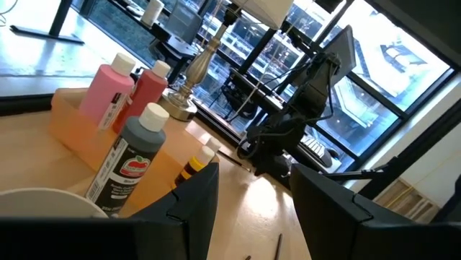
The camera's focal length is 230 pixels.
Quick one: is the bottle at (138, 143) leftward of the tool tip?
yes
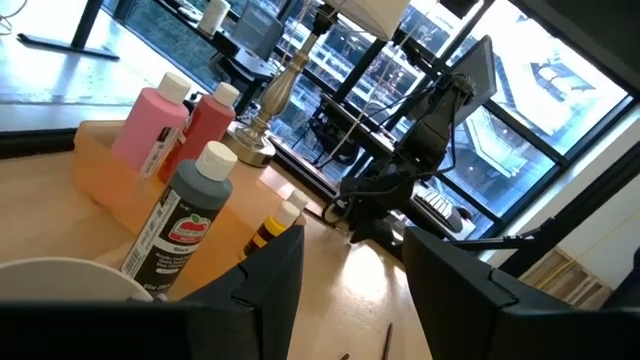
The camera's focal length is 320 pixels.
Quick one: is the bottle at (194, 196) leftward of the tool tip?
yes
